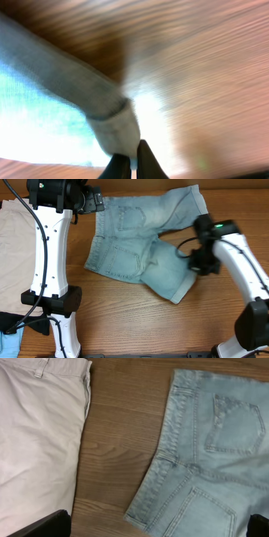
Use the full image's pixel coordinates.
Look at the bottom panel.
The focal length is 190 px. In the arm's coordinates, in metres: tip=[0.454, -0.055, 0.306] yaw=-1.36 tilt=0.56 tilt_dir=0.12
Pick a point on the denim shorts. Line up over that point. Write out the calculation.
Denim shorts: at (228, 454)
Going straight down, the gripper lands at: (151, 485)
Gap right in the image: about 0.170 m
Gap up in the image: about 0.068 m
Image right, in the arm's axes = (cos(yaw), sin(yaw)) = (cos(-1.36), sin(-1.36)) = (0.209, -0.978)
Image up, in the arm's axes = (-sin(yaw), cos(yaw)) = (0.978, 0.209)
Move = gap right * image right + gap up * image up = 0.170 * (0.209, -0.978) + 0.068 * (0.978, 0.209) = (0.102, -0.152) m
Target = tip + move = (0.454, -0.055) + (0.102, -0.152) = (0.556, -0.207) m
Distance to move = sqrt(0.102^2 + (-0.152)^2) = 0.183 m
Already lined up (within 0.02 m)? 0.183 >= 0.02, so no
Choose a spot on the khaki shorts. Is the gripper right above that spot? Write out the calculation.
Khaki shorts: at (28, 437)
Going straight down, the gripper lands at: (151, 485)
Gap right in the image: about -0.240 m
Gap up in the image: about 0.092 m
Image right, in the arm's axes = (cos(yaw), sin(yaw)) = (cos(-1.36), sin(-1.36)) = (0.209, -0.978)
Image up, in the arm's axes = (-sin(yaw), cos(yaw)) = (0.978, 0.209)
Move = gap right * image right + gap up * image up = -0.240 * (0.209, -0.978) + 0.092 * (0.978, 0.209) = (0.040, 0.254) m
Target = tip + move = (0.454, -0.055) + (0.040, 0.254) = (0.494, 0.199) m
Distance to move = sqrt(0.040^2 + 0.254^2) = 0.257 m
Lined up (within 0.02 m)? 0.257 >= 0.02, so no
